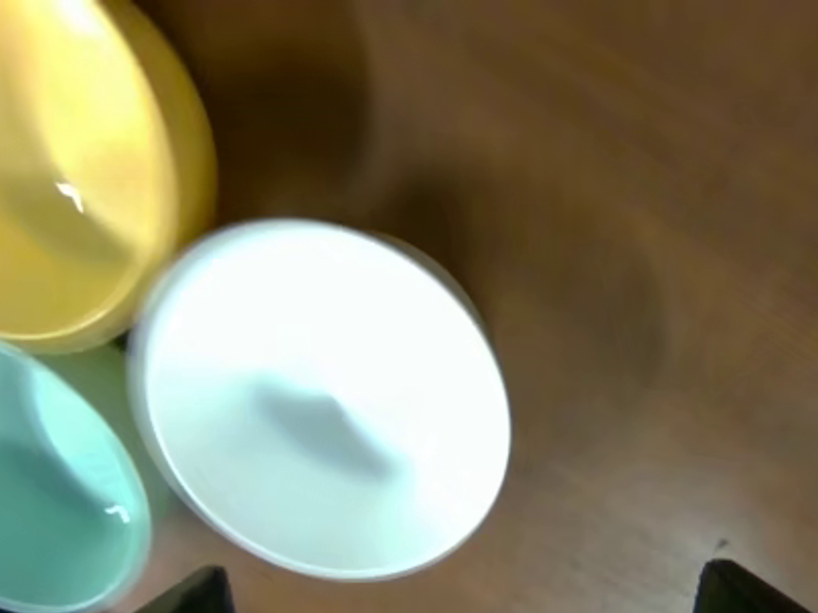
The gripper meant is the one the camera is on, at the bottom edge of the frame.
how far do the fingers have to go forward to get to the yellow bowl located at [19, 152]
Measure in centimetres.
17.4
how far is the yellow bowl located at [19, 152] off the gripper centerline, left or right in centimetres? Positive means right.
-16.4
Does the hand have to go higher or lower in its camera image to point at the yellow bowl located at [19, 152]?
up
